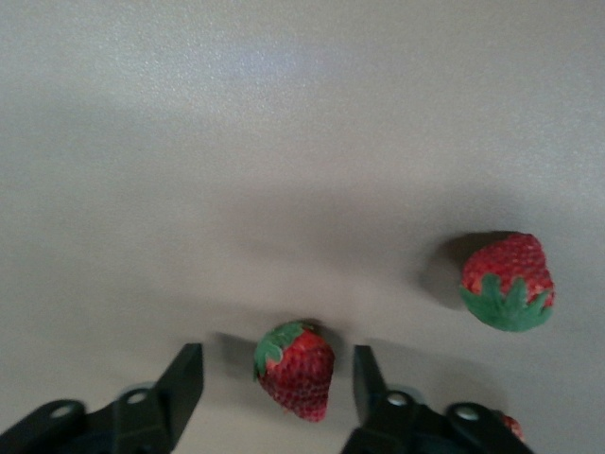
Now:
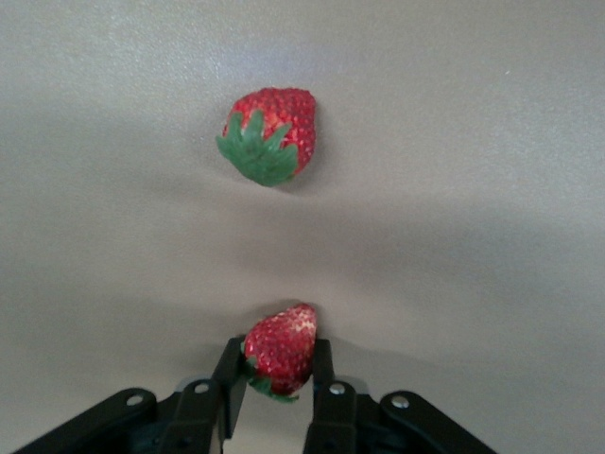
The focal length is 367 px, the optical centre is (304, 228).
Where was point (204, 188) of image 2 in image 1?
[416, 315]
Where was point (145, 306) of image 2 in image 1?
[346, 415]
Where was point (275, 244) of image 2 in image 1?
[479, 364]
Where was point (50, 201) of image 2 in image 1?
[267, 324]
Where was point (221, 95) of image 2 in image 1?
[442, 233]
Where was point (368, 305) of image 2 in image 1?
[564, 419]
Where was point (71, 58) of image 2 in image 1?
[301, 200]
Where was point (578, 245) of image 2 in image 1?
out of view
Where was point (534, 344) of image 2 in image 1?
out of view
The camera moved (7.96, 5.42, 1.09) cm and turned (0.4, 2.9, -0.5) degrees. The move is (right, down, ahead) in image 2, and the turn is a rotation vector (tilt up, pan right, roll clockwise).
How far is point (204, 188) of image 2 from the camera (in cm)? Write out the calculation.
In image 1: (416, 315)
Lens distortion: small
With the camera's turn undone = (416, 315) rotated by (-0.4, -2.9, 0.5) degrees = (395, 317)
Shift in x = 395 - 204 = 191 px
Pixels from centre = 395 - 304 = 91 px
Depth = (focal length * move right - pixels from centre * move ahead) / shift = (367 * 7.96 - 91 * 1.09) / 191 = (2921.32 - 99.19) / 191 = 2822.13 / 191 = 14.8 cm
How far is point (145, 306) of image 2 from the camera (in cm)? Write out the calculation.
In image 1: (346, 415)
Lens distortion: small
With the camera's turn undone = (346, 415) rotated by (-0.4, -2.9, 0.5) degrees = (326, 418)
Shift in x = 326 - 145 = 181 px
Pixels from centre = 326 - 304 = 22 px
Depth = (focal length * move right - pixels from centre * move ahead) / shift = (367 * 7.96 - 22 * 1.09) / 181 = (2921.32 - 23.98) / 181 = 2897.34 / 181 = 16.0 cm
